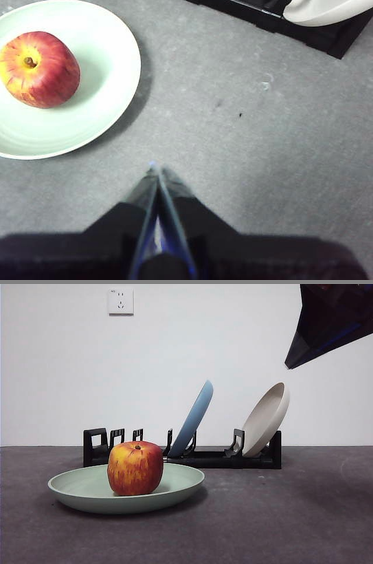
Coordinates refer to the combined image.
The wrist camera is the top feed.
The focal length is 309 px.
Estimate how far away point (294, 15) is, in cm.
32.6
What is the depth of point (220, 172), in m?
0.30
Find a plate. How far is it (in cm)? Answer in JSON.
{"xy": [91, 97], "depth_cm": 33.3}
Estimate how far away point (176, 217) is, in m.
0.09
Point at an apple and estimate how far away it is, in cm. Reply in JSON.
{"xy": [38, 69], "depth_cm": 27.5}
